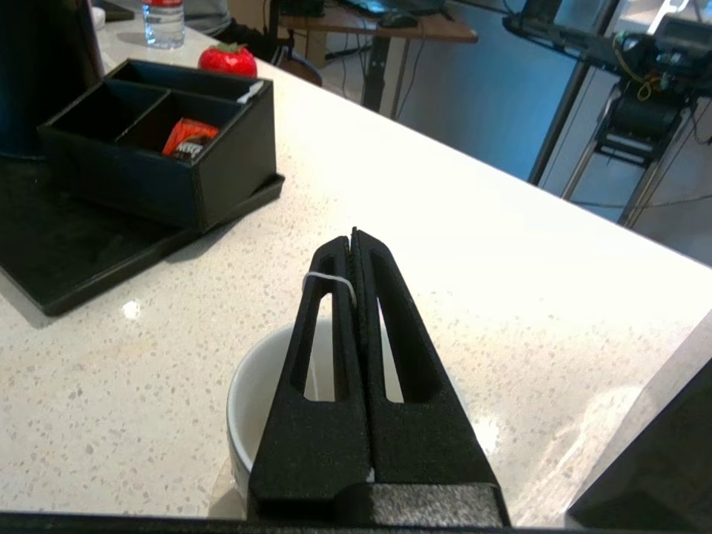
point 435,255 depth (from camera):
41.3 cm
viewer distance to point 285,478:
6.9 cm
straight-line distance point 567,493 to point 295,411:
24.2 cm
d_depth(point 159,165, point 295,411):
26.1 cm
